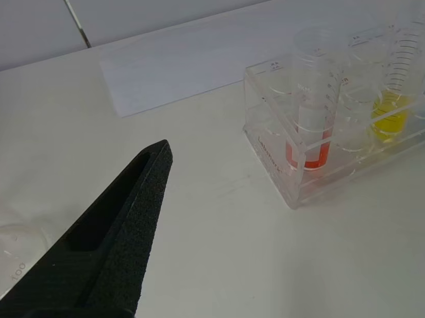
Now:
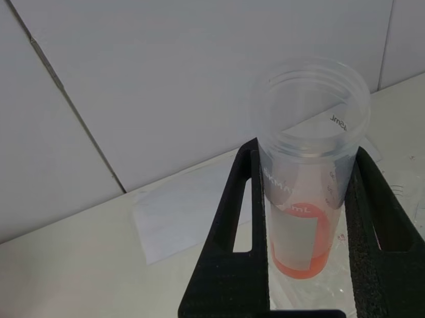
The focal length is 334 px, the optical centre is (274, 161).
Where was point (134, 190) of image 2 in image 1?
[101, 44]
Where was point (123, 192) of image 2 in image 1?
[88, 46]
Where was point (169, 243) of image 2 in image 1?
[144, 98]
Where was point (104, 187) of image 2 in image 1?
[66, 33]
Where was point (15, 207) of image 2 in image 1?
out of view
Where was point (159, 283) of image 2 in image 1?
[134, 136]
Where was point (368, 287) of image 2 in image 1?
on the gripper
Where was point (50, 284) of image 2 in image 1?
[3, 131]
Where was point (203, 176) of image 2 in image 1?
[184, 35]
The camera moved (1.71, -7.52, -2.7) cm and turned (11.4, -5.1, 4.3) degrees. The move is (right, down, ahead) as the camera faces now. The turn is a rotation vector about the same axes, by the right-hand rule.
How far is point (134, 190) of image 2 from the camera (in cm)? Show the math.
In image 1: (101, 44)
Lens distortion: small
Corrected for the turn = (101, 44) rotated by (-11.4, 5.1, -4.3) degrees = (138, 129)
Parallax in y = 129 - 190 = -61 px
Pixels from centre = 129 - 161 = -32 px
Depth = (focal length * move down - pixels from centre * move ahead) / parallax = (334 * (-7.52) - (-32) * (-2.7)) / (-61) = (-2511.68 - 86.4) / (-61) = -2598.08 / (-61) = 42.6 cm
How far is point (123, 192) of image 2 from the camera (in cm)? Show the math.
In image 1: (88, 46)
Lens distortion: small
Corrected for the turn = (88, 46) rotated by (-11.4, 5.1, -4.3) degrees = (127, 131)
Parallax in y = 131 - 192 = -61 px
Pixels from centre = 131 - 161 = -30 px
Depth = (focal length * move down - pixels from centre * move ahead) / parallax = (334 * (-7.52) - (-30) * (-2.7)) / (-61) = (-2511.68 - 81) / (-61) = -2592.68 / (-61) = 42.5 cm
